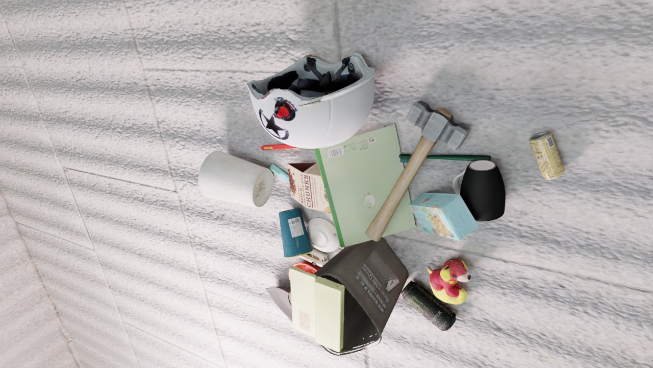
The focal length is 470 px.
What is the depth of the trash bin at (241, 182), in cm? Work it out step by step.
Edges: (199, 169), (270, 193)
True span ≈ 20.1 cm
Span in pixels = √((270 - 199)² + (193 - 169)²) = 75 px
Distance = focal length × true span / span in pixels = 470 × 20.1 / 75 = 126.0 cm
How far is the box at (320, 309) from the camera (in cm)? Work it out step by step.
Edges: (292, 267), (340, 351)
True span ≈ 21.5 cm
Span in pixels = √((340 - 292)² + (351 - 267)²) = 97 px
Distance = focal length × true span / span in pixels = 470 × 21.5 / 97 = 104.2 cm
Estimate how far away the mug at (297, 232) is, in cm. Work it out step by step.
Edges: (289, 209), (299, 255)
True span ≈ 12.6 cm
Span in pixels = √((299 - 289)² + (255 - 209)²) = 47 px
Distance = focal length × true span / span in pixels = 470 × 12.6 / 47 = 126.0 cm
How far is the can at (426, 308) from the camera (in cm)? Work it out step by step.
Edges: (405, 286), (452, 325)
True span ≈ 14.7 cm
Span in pixels = √((452 - 405)² + (325 - 286)²) = 61 px
Distance = focal length × true span / span in pixels = 470 × 14.7 / 61 = 113.3 cm
